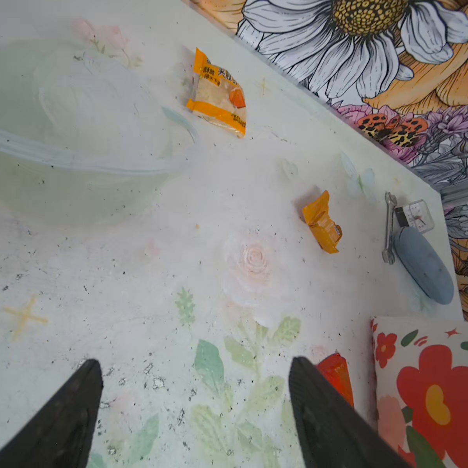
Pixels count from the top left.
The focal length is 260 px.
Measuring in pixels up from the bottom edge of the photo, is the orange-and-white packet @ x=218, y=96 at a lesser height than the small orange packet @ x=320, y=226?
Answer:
No.
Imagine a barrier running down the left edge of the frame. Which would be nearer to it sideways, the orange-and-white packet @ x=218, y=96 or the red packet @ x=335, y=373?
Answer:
The orange-and-white packet.
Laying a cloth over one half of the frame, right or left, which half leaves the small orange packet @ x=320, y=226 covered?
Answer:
Right.
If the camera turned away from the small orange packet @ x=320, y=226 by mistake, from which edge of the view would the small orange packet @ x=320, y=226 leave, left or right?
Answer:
Right.
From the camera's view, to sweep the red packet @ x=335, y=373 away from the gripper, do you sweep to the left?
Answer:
No.
